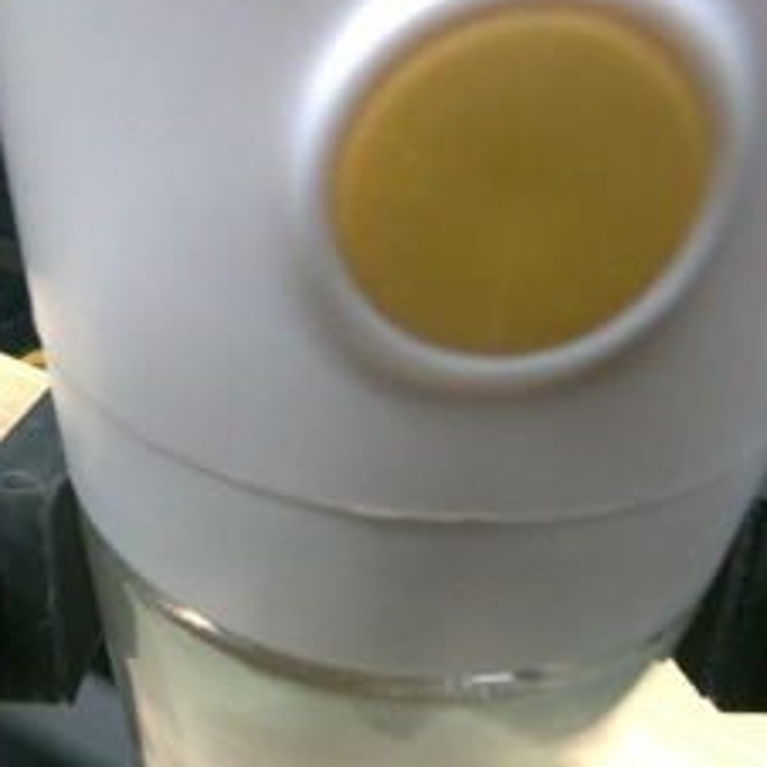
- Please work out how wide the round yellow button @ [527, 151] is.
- 2.0 cm.
